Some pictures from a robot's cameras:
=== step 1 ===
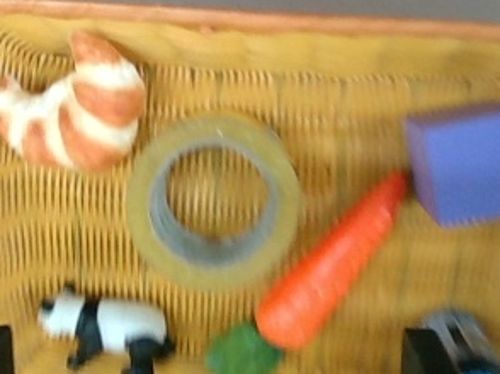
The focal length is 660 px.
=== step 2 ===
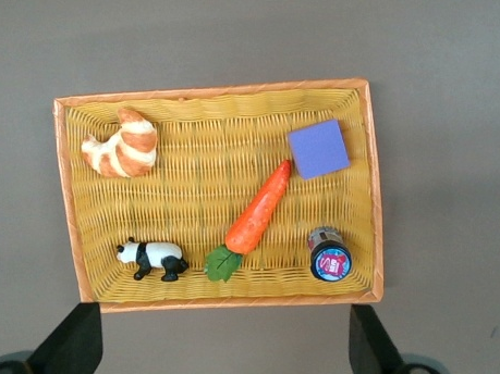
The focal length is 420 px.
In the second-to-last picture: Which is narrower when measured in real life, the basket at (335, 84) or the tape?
tape
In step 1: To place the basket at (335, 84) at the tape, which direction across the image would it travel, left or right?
left
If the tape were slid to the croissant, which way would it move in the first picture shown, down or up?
up
